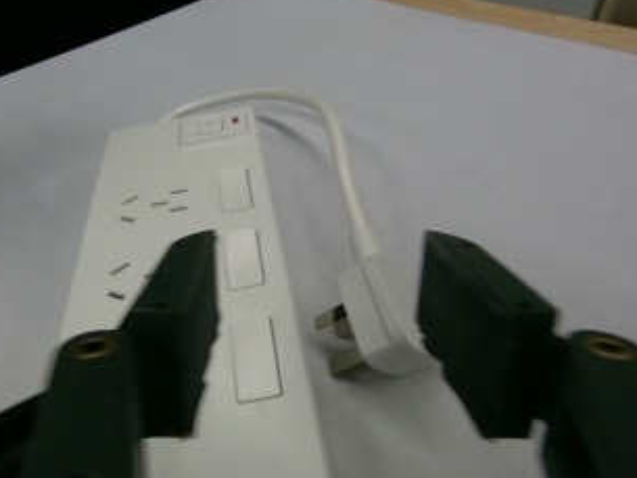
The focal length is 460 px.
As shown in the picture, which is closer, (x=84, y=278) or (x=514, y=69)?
(x=84, y=278)

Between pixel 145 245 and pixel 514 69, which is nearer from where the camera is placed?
pixel 145 245

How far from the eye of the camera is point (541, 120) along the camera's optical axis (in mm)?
270

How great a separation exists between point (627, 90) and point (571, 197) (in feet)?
0.368

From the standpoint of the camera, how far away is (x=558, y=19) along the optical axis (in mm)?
407

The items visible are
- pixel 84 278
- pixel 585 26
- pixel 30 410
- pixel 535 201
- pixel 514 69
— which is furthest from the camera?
pixel 585 26

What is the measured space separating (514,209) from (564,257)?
0.033 metres

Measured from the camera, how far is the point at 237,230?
0.182 m

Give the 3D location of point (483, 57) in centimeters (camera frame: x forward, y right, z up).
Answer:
(32.9, 11.5, 12.8)

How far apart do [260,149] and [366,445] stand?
144 millimetres

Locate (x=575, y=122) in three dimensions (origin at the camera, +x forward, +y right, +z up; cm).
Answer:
(26.5, 14.3, 6.6)

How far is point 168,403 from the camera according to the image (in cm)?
7.2

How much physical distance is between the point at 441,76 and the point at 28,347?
291mm

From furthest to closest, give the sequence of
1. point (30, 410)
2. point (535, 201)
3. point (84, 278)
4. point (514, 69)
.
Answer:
point (514, 69) > point (535, 201) > point (84, 278) > point (30, 410)

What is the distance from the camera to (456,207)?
0.730 feet

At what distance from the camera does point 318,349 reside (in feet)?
0.565

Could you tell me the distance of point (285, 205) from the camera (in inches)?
9.13

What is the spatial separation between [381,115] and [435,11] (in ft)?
0.567

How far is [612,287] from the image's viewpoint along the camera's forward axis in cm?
18.5

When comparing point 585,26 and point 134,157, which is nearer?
point 134,157

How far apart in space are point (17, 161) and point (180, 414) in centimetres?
28.2

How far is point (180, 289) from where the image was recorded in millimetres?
77

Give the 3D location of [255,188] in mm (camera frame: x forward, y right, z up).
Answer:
(204, -29, 23)
